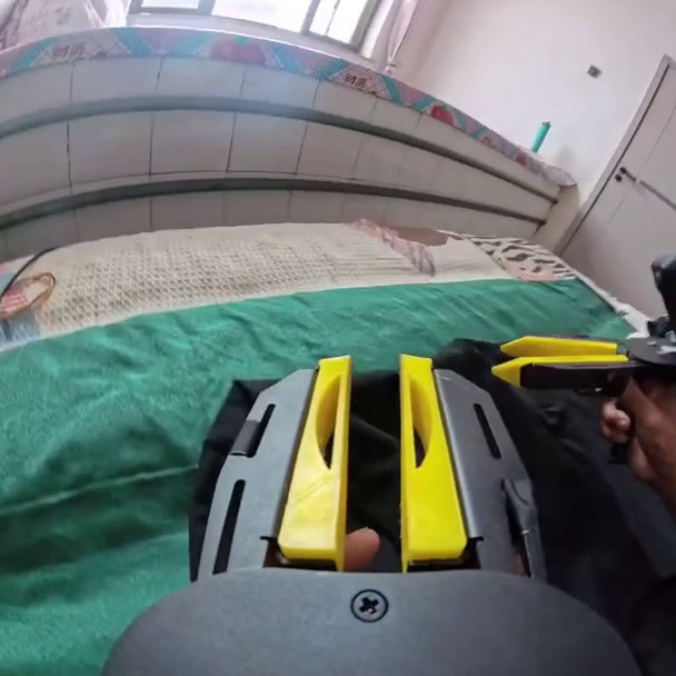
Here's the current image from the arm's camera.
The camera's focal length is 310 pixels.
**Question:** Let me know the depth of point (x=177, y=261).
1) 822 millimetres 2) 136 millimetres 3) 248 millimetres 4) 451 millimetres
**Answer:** 4

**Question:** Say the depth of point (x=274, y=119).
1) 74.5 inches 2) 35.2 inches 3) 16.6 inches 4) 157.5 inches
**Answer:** 2

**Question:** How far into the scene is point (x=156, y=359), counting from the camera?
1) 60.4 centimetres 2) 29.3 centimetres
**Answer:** 2

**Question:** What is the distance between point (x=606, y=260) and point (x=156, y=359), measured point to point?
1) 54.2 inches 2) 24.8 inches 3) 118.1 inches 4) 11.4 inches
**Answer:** 3

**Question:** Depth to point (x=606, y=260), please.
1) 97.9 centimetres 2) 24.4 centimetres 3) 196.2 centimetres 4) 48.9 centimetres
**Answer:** 3

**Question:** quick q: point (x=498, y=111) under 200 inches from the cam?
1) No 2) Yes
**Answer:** 2

